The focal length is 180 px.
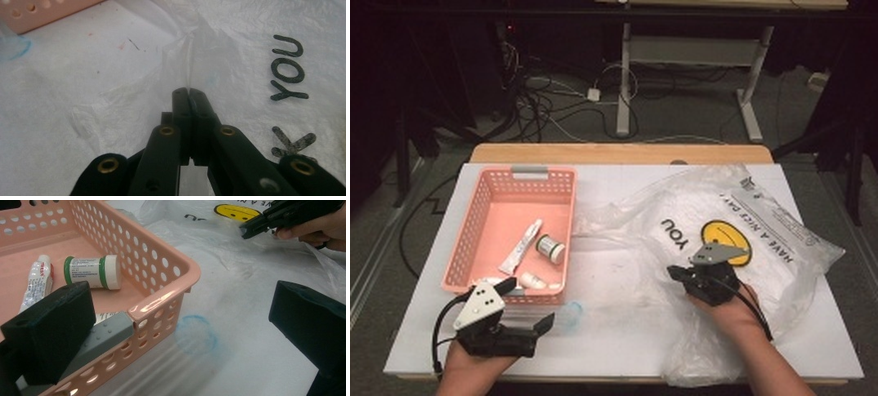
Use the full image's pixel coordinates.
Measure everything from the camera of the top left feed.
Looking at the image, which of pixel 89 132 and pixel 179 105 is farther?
pixel 89 132

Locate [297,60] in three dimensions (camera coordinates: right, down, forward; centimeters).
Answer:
(11.0, -3.3, 15.6)

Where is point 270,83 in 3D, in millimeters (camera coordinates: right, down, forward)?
(79, -11, 143)

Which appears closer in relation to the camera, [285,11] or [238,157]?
[238,157]

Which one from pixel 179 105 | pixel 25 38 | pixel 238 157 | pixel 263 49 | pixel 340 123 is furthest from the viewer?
pixel 25 38

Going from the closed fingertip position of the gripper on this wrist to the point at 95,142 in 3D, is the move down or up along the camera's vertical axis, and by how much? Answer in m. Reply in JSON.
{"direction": "down", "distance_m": 0.024}

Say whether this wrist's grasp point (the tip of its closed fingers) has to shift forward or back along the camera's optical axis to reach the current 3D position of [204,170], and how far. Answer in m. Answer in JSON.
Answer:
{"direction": "back", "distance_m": 0.024}

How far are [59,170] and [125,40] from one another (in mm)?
130

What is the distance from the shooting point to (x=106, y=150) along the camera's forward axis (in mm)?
117

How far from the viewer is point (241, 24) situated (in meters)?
0.19

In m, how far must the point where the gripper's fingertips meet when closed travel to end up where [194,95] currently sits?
0.01

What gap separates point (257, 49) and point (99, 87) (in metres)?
0.15

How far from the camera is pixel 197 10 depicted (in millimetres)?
205

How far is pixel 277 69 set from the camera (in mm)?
151

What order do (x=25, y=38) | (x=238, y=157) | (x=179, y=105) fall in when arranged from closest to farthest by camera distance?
(x=238, y=157) → (x=179, y=105) → (x=25, y=38)

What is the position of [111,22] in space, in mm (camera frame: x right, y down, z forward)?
(-71, -87, 204)

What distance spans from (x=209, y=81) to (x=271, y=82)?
0.164 feet

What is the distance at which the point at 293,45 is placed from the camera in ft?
0.55

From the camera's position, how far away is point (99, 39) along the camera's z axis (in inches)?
7.34

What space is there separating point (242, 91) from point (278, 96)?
2.7 cm

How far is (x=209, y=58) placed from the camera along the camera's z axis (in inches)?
6.36

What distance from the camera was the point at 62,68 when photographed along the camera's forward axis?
0.533 ft

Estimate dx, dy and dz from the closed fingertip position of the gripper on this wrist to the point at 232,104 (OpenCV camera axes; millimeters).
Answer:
(36, -1, 21)

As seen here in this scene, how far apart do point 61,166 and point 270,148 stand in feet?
0.44

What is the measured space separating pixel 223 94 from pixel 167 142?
87 millimetres

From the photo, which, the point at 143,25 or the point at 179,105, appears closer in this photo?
the point at 179,105

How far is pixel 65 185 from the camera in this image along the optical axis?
0.11 metres
